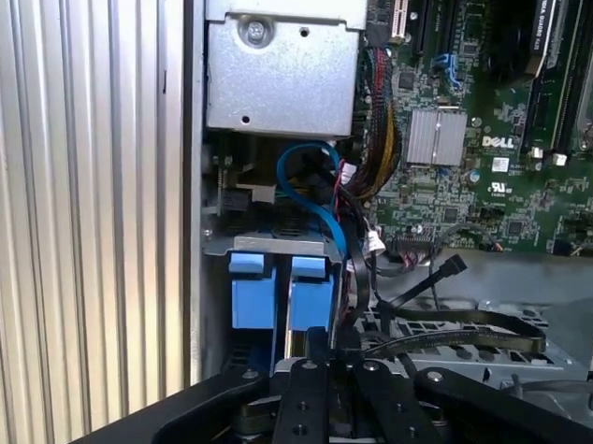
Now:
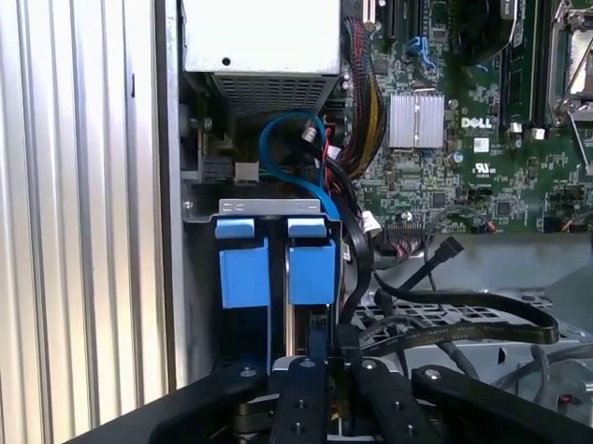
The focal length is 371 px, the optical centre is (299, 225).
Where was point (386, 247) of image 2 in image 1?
[395, 254]
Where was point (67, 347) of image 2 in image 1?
[101, 317]
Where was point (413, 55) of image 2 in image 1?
[441, 70]
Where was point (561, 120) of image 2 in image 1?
[588, 144]
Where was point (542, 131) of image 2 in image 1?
[563, 157]
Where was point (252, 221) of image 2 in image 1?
[262, 256]
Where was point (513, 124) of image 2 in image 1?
[535, 149]
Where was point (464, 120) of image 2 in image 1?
[485, 138]
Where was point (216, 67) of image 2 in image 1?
[236, 124]
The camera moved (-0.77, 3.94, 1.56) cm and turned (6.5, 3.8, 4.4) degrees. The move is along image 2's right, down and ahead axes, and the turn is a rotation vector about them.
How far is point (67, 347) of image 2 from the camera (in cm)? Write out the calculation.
Match in image 1: (101, 317)
Lens distortion: small
With the camera's turn undone = (101, 317) rotated by (-6.5, -3.8, -4.4) degrees = (70, 385)
Shift in y = 385 - 347 = 38 px
Pixels from centre = 385 - 225 = 160 px
Depth = (focal length * move down - pixels from centre * move ahead) / shift = (371 * 3.94 - 160 * 1.56) / 38 = (1461.74 - 249.6) / 38 = 1212.14 / 38 = 31.9 cm
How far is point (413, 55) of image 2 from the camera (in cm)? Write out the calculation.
Match in image 1: (441, 70)
Lens distortion: small
With the camera's turn undone = (441, 70) rotated by (-6.5, -3.8, -4.4) degrees = (399, 111)
Shift in y = 111 - 55 = 56 px
Pixels from centre = 111 - 225 = -114 px
Depth = (focal length * move down - pixels from centre * move ahead) / shift = (371 * 3.94 - (-114) * 1.56) / 56 = (1461.74 - (-177.84)) / 56 = 1639.58 / 56 = 29.3 cm
